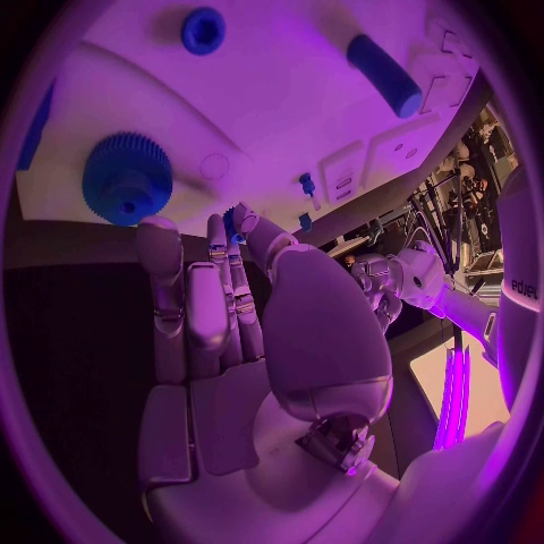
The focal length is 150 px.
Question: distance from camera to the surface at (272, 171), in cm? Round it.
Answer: Roughly 13 cm.

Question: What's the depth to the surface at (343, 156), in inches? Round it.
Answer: Roughly 5 in.

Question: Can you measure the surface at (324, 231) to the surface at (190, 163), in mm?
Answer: Roughly 416 mm.

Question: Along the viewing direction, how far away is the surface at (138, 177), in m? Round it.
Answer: Roughly 0.06 m.

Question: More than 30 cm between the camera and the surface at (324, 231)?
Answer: Yes.

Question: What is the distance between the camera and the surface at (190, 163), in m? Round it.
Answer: Roughly 0.09 m.

